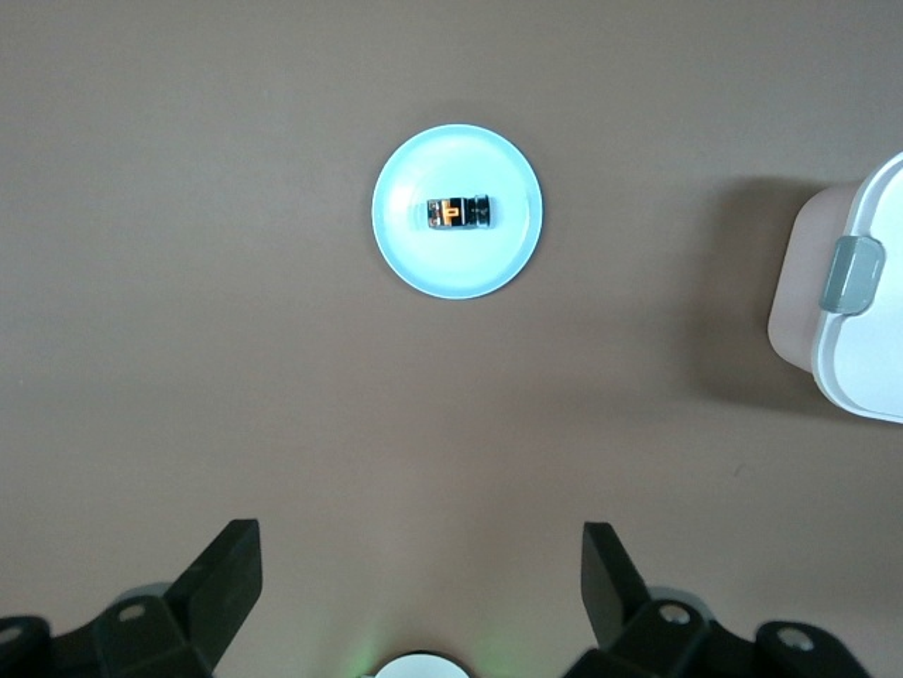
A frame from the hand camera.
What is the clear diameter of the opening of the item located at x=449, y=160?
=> 6.7 inches
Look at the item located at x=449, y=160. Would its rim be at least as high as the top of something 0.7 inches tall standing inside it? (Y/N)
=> N
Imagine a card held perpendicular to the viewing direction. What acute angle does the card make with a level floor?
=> 10°
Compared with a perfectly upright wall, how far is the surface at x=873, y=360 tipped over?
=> 88°
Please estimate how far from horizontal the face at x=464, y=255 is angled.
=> 1°
